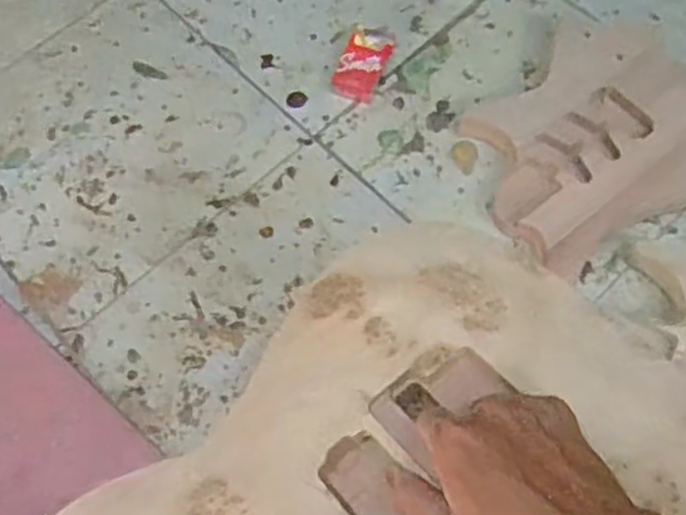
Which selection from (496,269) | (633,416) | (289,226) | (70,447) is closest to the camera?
(633,416)

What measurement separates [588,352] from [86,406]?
1.898ft

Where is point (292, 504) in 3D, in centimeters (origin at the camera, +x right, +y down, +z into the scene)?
(-3.0, 14.3, 41.1)

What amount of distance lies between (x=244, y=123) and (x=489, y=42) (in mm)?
350

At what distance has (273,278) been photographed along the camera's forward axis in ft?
2.767

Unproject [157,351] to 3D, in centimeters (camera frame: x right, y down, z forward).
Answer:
(-21.6, 10.9, 82.4)

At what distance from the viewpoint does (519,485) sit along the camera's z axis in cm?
34.7

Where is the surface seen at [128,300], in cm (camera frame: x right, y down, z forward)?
(-25.7, 5.2, 85.0)

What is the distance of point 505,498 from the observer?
347 mm

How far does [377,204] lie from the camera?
0.881m

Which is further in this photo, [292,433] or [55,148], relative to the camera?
[55,148]

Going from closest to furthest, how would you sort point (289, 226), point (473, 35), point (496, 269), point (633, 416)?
point (633, 416), point (496, 269), point (289, 226), point (473, 35)

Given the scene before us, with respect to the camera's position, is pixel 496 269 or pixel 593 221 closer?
pixel 496 269

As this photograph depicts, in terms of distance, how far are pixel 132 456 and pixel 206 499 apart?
37.7 centimetres

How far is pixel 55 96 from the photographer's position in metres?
0.968

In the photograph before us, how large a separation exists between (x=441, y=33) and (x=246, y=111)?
0.949 feet

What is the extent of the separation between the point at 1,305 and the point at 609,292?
715 millimetres

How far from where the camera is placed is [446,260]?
19.62 inches

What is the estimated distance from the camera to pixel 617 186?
0.831 m

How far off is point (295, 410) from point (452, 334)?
11.0 centimetres

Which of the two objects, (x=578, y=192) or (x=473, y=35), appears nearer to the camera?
(x=578, y=192)

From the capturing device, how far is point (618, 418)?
407mm

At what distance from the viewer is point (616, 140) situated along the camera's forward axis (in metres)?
0.845
